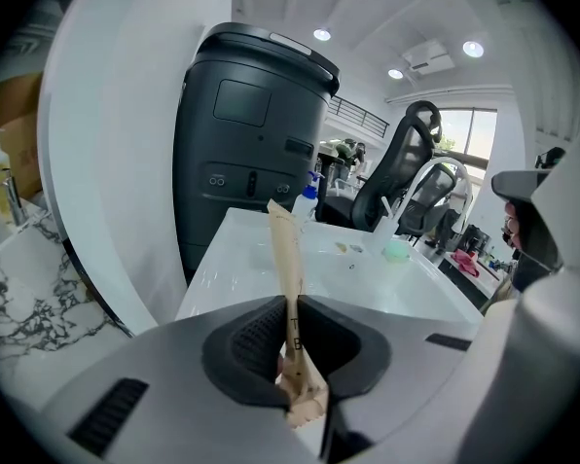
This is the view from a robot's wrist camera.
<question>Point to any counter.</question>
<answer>[233, 249]</answer>
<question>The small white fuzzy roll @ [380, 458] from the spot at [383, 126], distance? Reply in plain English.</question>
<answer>I don't see the small white fuzzy roll anywhere in the frame.</answer>
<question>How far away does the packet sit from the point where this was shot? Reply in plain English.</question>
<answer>The distance from the camera to the packet is 11.2 centimetres.</answer>
